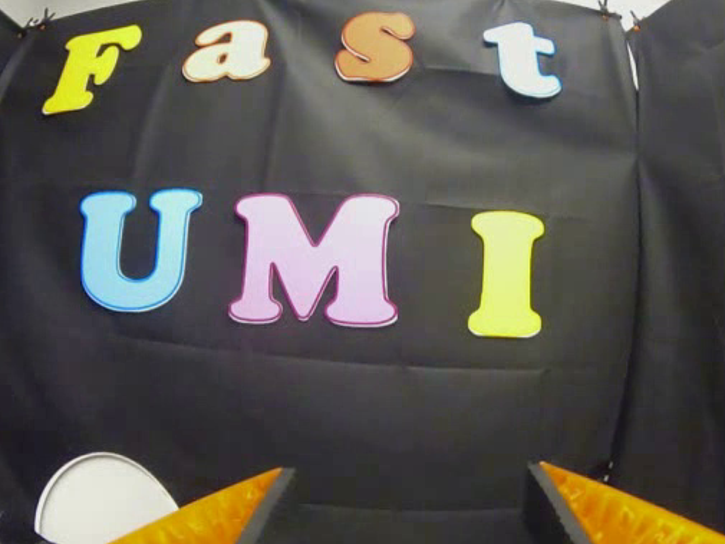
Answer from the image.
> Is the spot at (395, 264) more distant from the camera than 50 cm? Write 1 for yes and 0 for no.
1
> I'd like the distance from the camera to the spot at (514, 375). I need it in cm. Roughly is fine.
97 cm
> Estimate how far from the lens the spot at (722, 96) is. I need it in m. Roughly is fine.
0.76 m
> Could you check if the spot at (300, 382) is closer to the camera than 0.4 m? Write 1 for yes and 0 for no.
0
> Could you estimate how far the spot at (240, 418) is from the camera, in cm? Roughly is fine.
96 cm
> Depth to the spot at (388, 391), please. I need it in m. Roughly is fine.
0.96 m
